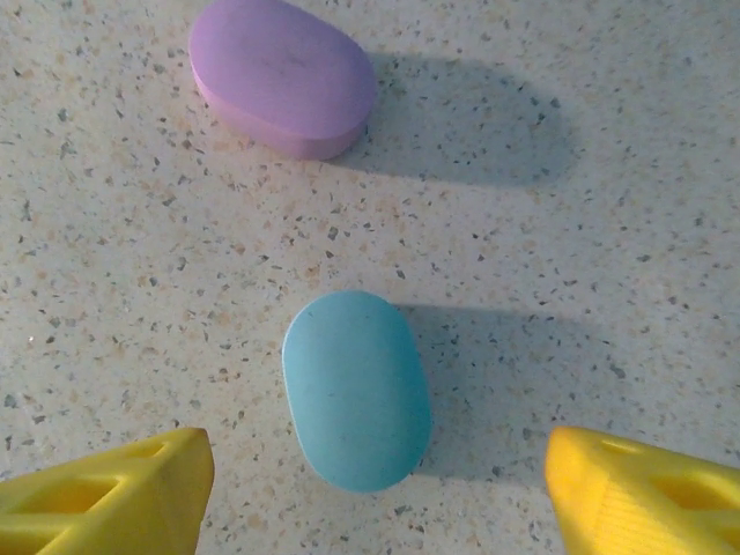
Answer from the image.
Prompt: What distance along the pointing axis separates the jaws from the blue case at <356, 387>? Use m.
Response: Still 0.035 m.

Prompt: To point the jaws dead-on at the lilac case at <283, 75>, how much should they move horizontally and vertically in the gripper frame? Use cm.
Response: It's 2.9 cm to the left and 6.8 cm up in the gripper's frame.

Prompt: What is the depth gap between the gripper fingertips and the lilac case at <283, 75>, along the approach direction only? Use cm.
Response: 8.3 cm ahead.

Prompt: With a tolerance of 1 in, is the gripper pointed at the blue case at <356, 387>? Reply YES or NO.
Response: YES

